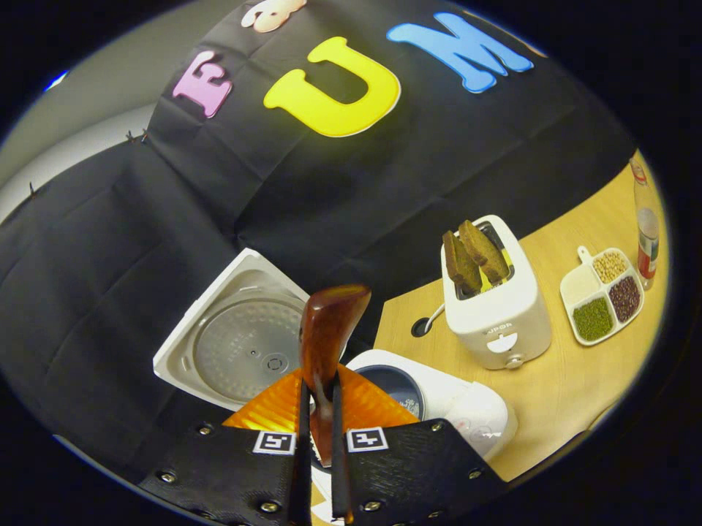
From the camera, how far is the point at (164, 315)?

58.5 cm

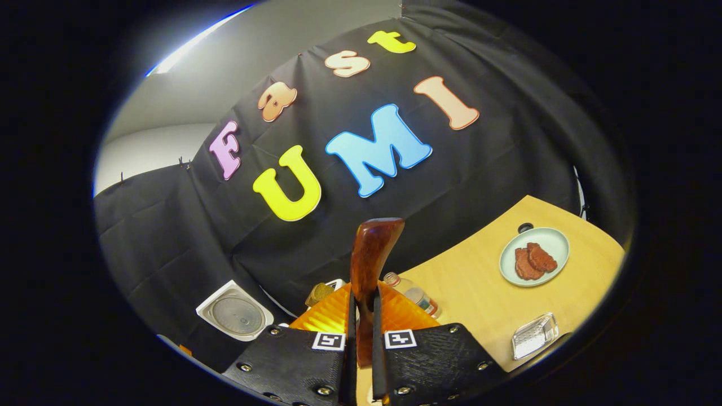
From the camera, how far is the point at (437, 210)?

71.1 cm

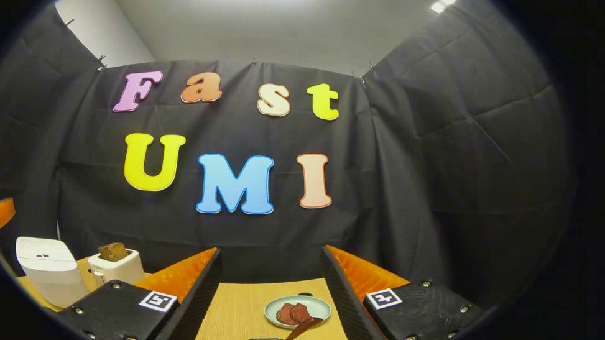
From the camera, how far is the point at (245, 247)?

84.3 cm

